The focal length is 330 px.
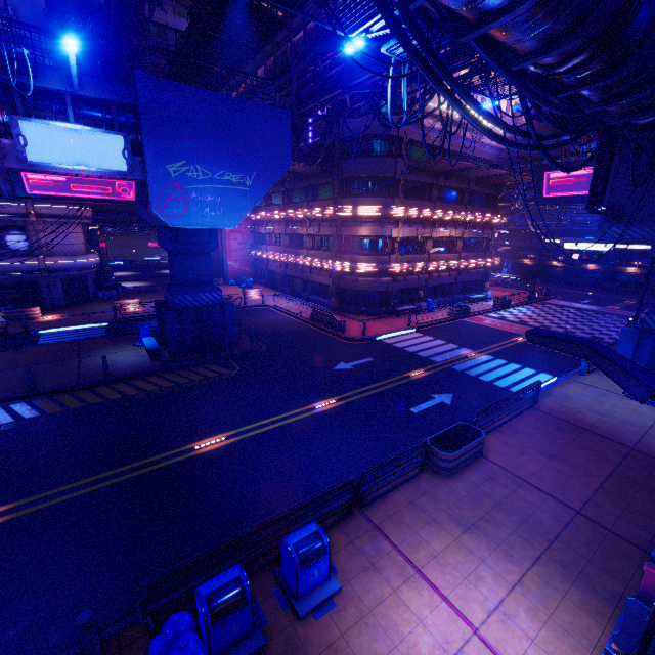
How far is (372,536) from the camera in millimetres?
8219

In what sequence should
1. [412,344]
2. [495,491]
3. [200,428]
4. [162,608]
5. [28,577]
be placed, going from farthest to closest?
[412,344] → [200,428] → [495,491] → [28,577] → [162,608]

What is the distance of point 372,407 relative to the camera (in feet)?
48.0

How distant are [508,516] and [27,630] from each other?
11041 mm

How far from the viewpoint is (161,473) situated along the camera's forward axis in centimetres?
1046

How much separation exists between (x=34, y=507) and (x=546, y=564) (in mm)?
13326

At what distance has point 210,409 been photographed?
1418 cm

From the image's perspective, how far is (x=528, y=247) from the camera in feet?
186

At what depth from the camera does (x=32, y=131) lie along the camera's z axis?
12.1 metres

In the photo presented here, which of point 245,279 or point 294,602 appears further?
point 245,279

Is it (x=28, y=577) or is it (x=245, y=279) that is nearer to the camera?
(x=28, y=577)

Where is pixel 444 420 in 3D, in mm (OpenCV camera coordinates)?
(4934, 3900, 13789)

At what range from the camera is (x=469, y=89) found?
1194 centimetres

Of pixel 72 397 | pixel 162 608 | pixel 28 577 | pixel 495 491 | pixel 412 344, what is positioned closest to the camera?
pixel 162 608

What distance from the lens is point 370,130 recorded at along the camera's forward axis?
25734 mm

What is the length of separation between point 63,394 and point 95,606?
11573mm

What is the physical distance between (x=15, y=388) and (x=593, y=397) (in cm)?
2718

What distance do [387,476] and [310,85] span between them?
2030 cm

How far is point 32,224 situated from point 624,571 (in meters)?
40.6

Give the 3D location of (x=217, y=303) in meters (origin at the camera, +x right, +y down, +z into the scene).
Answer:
(-6.98, -1.52, 20.77)

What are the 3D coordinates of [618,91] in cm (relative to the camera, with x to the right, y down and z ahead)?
(630, -511, 709)

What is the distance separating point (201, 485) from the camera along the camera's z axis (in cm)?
999
